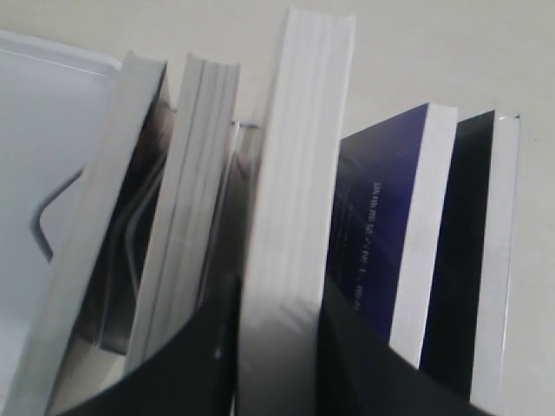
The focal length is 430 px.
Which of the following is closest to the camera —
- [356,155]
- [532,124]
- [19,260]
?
[356,155]

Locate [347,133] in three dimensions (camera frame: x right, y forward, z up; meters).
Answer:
(0.061, 0.365, 0.049)

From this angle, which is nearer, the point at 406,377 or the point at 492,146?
the point at 406,377

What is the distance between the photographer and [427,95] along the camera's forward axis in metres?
0.380

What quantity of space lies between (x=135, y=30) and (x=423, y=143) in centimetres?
28.7

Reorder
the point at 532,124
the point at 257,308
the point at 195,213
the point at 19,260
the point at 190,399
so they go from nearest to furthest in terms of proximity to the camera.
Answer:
the point at 190,399 < the point at 257,308 < the point at 195,213 < the point at 19,260 < the point at 532,124

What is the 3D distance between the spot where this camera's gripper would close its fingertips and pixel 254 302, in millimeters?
35

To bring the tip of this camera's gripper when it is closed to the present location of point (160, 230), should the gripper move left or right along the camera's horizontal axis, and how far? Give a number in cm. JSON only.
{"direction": "left", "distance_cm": 3.3}

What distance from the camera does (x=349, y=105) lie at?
369 mm

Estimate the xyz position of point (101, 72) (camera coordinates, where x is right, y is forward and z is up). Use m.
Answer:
(-0.137, 0.337, 0.092)

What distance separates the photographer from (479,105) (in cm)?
38.7

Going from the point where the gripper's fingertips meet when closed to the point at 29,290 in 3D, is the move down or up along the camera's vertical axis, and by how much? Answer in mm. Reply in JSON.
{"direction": "down", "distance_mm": 41}

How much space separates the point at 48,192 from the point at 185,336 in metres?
0.290

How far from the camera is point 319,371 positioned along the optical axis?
72 mm

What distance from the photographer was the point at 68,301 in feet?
0.398

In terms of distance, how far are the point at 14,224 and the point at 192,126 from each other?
0.253m

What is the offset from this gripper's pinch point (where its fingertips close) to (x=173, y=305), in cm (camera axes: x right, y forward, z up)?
(-2.9, 0.4, -0.1)

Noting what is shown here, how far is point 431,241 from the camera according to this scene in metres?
0.138

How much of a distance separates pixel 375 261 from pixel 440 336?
0.111 feet

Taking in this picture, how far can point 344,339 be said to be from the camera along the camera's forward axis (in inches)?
3.01

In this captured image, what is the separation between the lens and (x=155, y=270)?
124 mm

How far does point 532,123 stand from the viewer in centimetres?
39.2

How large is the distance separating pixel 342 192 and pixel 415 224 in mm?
63

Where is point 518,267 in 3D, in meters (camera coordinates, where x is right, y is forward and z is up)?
(0.209, 0.374, -0.067)

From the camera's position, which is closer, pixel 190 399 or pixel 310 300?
pixel 190 399

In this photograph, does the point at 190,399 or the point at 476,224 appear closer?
the point at 190,399

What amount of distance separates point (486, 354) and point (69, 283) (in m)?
0.128
